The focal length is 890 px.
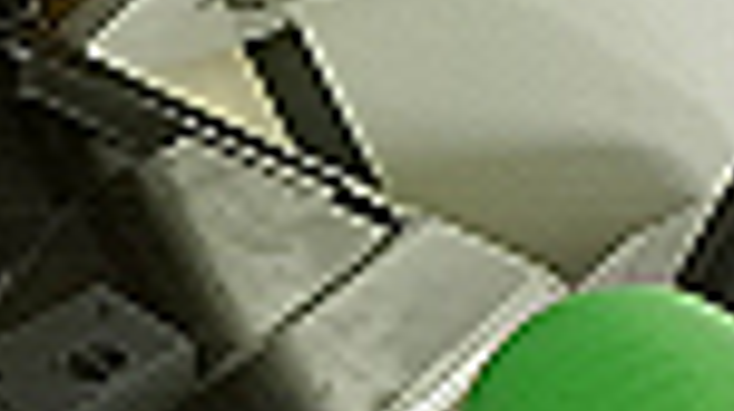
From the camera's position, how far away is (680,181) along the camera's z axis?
3.393 feet

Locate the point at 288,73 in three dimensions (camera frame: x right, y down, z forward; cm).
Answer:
(-12.2, -20.3, 140.1)

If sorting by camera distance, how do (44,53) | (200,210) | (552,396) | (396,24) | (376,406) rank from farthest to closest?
(396,24), (44,53), (200,210), (376,406), (552,396)

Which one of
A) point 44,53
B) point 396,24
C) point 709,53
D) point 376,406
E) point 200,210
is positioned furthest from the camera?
point 396,24

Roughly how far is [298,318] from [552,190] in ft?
2.365

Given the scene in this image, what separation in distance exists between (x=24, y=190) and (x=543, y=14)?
2.110 feet

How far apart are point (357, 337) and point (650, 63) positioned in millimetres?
666

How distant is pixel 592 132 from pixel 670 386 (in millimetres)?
921

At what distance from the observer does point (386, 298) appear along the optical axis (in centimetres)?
50.2

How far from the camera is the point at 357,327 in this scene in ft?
1.559

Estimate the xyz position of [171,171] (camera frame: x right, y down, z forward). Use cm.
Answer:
(-13.9, -2.4, 63.5)

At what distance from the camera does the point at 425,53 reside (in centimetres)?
117.7

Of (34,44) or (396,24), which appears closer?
(34,44)

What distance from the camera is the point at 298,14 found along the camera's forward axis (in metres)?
1.268

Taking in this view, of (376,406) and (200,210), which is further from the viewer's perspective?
(200,210)

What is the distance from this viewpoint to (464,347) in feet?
1.543

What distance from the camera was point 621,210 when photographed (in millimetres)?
1093

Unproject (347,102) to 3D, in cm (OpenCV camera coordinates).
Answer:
(-2.8, -14.5, 128.8)

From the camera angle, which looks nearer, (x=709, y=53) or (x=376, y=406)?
(x=376, y=406)

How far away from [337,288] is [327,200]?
0.385 ft

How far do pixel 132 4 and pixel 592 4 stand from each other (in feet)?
1.693

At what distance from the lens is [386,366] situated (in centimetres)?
45.2

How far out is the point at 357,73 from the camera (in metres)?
1.264
